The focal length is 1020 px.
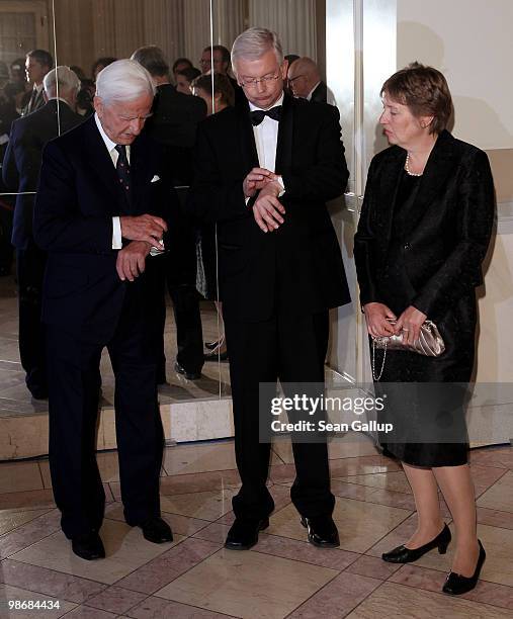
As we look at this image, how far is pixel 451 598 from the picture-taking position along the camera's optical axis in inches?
128

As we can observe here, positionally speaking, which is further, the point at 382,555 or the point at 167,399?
the point at 167,399

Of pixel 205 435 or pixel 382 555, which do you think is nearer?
pixel 382 555

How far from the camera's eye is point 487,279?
463cm

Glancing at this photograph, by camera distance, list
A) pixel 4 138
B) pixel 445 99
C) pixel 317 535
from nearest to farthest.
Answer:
pixel 445 99
pixel 317 535
pixel 4 138

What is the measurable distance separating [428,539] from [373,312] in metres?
0.84

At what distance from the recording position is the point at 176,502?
4.13 m

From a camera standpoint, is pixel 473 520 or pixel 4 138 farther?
pixel 4 138

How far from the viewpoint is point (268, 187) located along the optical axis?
3393 millimetres

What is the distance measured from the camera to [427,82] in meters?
3.08

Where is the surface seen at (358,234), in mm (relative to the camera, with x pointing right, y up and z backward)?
(342, 253, -3400)

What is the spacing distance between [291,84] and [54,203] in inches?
62.9

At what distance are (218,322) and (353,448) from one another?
0.87 meters

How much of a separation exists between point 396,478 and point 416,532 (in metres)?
0.81

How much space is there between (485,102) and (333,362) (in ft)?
4.81

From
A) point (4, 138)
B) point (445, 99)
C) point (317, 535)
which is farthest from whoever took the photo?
point (4, 138)

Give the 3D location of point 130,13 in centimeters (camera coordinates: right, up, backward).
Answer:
(-55, 128, -439)

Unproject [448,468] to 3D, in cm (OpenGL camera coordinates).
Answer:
(61, -50, -321)

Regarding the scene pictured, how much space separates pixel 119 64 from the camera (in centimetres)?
332

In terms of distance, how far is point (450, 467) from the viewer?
3205 mm

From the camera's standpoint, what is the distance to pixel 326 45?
4.61 meters

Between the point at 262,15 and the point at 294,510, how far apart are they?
85.2 inches

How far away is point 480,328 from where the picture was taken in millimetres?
4676
